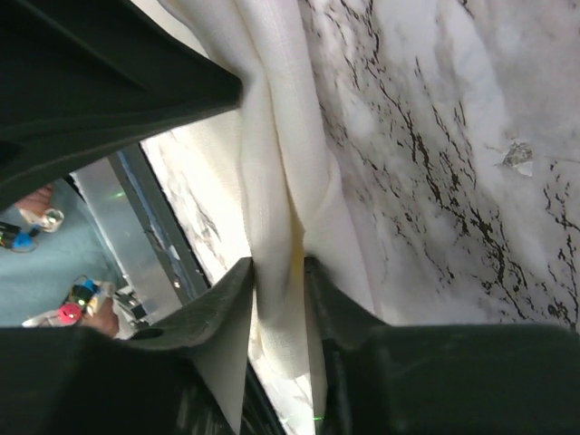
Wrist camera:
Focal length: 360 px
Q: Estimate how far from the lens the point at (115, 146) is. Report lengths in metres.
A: 0.106 m
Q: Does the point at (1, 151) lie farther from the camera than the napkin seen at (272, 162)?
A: no
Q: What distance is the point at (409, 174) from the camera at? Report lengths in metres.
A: 0.106 m
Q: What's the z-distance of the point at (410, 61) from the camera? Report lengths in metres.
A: 0.091 m
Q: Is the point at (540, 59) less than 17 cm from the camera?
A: yes
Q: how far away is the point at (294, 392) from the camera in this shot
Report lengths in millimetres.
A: 266 mm
